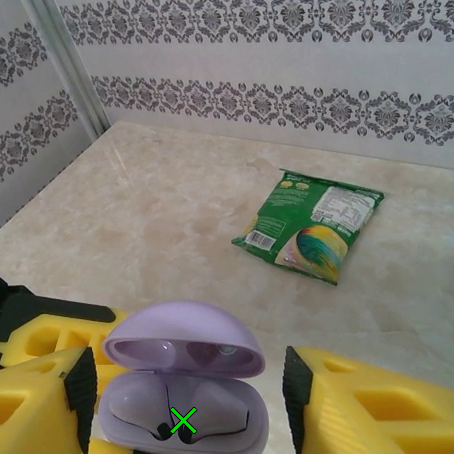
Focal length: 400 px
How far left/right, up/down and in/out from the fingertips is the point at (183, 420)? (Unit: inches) Shift 0.1 inches to the left, 0.9 inches down and 0.1 inches forward.
